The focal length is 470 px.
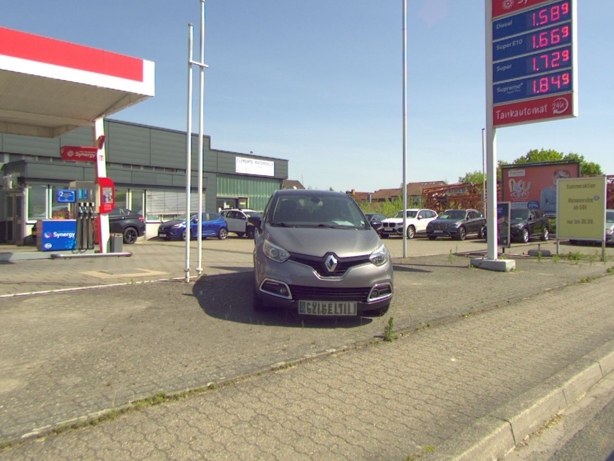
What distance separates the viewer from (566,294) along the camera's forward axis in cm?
839

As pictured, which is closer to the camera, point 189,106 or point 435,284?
point 189,106

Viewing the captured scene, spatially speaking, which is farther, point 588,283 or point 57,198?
point 57,198

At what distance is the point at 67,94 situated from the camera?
1154 centimetres

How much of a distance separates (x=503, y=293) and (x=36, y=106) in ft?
39.4

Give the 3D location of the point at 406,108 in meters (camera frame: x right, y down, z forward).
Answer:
(2.55, -3.06, 12.58)

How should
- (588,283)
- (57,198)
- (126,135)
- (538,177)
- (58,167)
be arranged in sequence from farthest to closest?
1. (538,177)
2. (126,135)
3. (58,167)
4. (57,198)
5. (588,283)

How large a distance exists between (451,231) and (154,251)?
15.5 metres

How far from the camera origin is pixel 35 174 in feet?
61.2

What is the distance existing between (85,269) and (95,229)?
433cm

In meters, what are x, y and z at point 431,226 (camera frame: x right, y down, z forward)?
(6.44, -0.25, 25.76)

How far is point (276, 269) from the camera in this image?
550cm

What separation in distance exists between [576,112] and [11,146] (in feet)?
68.1

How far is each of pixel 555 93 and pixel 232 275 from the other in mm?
7536

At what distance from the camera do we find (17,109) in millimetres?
12133

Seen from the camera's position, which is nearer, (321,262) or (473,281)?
(321,262)

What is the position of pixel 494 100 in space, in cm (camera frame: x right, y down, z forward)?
(423, -286, 1123)

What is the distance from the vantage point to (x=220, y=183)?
3053 cm

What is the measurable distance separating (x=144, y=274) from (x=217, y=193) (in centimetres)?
2114

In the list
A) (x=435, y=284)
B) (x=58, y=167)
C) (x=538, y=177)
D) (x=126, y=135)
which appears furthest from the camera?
(x=538, y=177)

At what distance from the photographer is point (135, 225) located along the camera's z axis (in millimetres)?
20597

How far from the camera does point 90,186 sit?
13.5 m

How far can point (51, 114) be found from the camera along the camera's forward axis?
12.8 m
